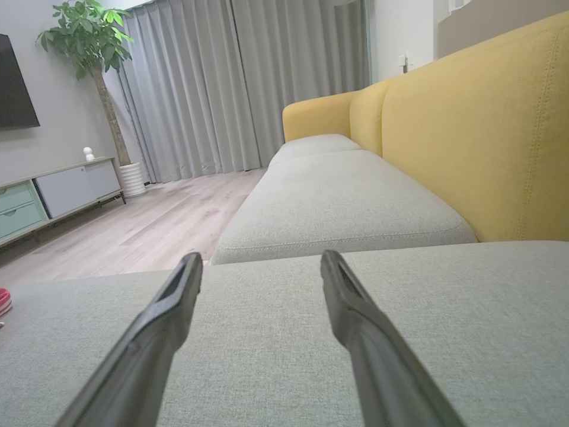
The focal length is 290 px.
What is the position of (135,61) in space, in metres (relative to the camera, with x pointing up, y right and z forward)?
(1.837, -1.797, 3.479)

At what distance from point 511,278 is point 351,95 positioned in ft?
8.41

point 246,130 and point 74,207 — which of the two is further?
point 246,130

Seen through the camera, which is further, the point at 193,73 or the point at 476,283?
the point at 193,73

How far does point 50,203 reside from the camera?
1995mm

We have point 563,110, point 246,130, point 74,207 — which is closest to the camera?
point 563,110

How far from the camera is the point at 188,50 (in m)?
3.41

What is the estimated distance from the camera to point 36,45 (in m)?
2.44

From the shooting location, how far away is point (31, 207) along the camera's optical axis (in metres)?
1.88

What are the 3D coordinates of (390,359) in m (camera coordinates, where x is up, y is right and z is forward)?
(-0.034, 0.025, 0.067)

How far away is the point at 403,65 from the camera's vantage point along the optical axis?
6.881ft

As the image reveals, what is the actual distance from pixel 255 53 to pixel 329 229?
3320mm

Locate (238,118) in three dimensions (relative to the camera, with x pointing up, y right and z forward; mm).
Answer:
(1134, -560, 3574)

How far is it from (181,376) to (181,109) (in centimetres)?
385.1

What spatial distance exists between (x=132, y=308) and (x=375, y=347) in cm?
36.9

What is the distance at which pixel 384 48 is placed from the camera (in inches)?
101.24

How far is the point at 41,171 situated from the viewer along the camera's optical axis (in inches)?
92.06

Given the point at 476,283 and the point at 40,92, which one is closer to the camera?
the point at 476,283

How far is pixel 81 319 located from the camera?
0.34m

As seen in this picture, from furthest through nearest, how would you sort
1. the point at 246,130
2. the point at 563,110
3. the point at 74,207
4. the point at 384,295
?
the point at 246,130 → the point at 74,207 → the point at 563,110 → the point at 384,295

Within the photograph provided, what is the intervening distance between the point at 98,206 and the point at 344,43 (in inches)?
123.63

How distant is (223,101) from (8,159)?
7.322 ft

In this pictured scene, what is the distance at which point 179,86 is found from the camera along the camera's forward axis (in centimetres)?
353.3
